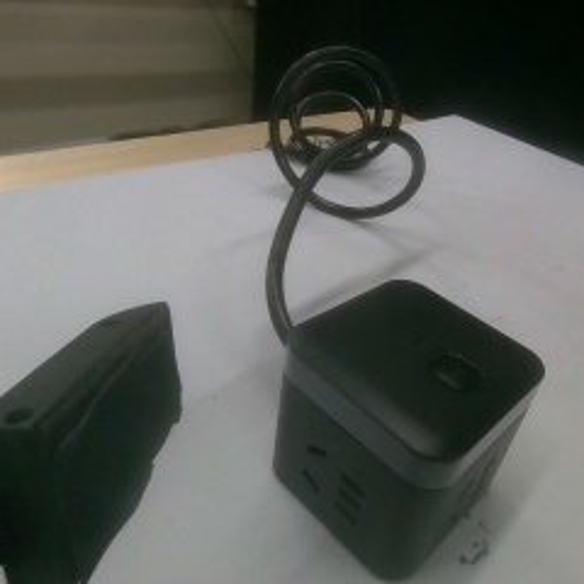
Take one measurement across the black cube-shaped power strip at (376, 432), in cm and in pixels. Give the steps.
Physical size ≈ 7.8 cm
Edges: (322, 521), (454, 305)
Size in pixels = √((454 − 322)² + (521 − 305)²) = 253 px
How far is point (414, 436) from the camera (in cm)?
12.5
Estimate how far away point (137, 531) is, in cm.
15.2
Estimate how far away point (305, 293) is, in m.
0.264
